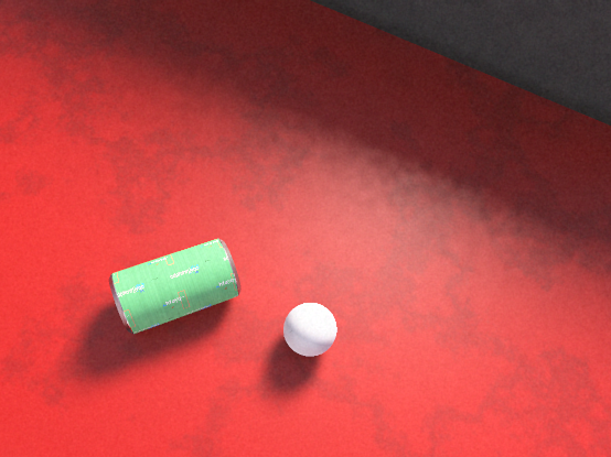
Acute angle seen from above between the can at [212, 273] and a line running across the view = 23°
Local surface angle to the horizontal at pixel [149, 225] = 0°
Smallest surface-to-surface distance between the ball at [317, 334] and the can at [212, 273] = 56 millimeters
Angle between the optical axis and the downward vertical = 27°
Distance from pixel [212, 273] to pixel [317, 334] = 123 millimeters
